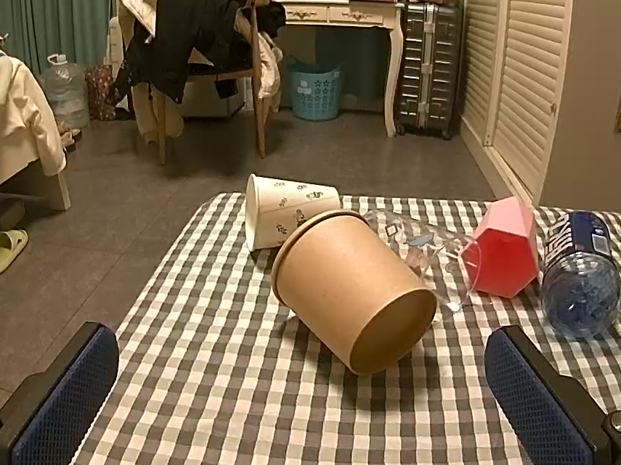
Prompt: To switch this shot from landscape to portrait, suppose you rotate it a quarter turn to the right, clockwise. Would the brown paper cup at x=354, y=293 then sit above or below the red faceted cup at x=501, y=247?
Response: above

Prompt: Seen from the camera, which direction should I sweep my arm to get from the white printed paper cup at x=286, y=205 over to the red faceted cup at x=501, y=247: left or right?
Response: right

